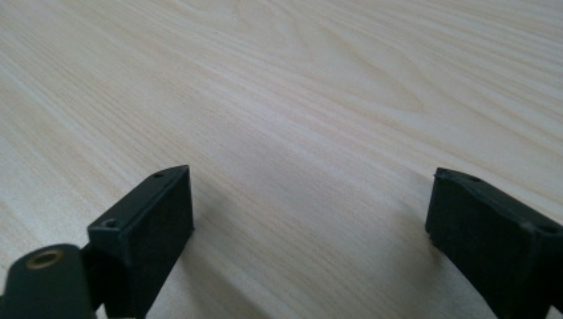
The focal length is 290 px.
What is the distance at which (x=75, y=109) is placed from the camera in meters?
0.126

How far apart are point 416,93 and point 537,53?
0.232 ft

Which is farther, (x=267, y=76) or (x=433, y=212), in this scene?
(x=267, y=76)

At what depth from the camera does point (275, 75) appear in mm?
135

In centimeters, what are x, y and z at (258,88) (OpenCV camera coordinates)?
(-1.0, -3.2, 13.2)

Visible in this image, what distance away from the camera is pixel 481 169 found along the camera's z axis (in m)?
0.111

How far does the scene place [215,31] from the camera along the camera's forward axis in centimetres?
15.1

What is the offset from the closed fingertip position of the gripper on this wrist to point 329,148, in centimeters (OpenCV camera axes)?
(1.1, -1.1, 0.3)

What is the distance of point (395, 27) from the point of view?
0.152 meters

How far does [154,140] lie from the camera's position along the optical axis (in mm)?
118

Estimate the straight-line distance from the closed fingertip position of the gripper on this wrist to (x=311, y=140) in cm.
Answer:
1.6

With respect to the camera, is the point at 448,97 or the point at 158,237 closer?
the point at 158,237

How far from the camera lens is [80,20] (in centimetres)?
15.6

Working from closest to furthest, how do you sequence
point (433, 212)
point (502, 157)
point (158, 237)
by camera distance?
point (158, 237)
point (433, 212)
point (502, 157)

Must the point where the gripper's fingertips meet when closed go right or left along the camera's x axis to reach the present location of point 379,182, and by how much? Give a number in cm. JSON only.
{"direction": "right", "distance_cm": 2.8}

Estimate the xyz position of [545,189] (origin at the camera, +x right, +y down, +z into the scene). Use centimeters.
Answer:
(9.9, 1.1, 10.7)

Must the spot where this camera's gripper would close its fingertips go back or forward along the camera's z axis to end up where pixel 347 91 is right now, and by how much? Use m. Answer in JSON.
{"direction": "forward", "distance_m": 0.018}

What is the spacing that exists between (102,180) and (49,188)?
20 mm

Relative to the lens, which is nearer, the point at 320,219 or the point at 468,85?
the point at 320,219

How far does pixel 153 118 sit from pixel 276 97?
54 millimetres

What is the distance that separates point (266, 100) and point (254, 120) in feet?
0.039

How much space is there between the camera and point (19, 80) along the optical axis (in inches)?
5.31

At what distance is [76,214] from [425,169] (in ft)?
0.428

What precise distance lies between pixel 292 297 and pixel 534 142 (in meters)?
0.115

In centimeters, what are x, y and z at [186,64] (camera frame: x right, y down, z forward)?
(-4.6, -4.6, 13.9)

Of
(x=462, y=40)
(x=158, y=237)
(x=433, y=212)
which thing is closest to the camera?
(x=158, y=237)

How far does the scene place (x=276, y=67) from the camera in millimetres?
138
